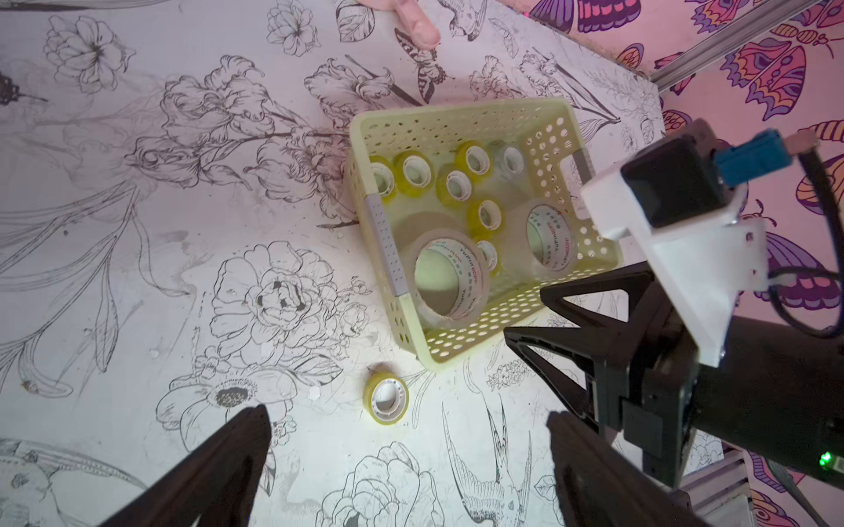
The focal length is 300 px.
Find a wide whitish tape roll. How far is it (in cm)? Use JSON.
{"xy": [525, 258], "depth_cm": 34.0}
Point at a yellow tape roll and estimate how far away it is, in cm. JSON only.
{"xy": [385, 392], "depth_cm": 29.5}
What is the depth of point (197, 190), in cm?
25.8
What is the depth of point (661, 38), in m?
0.59
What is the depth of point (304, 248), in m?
0.29
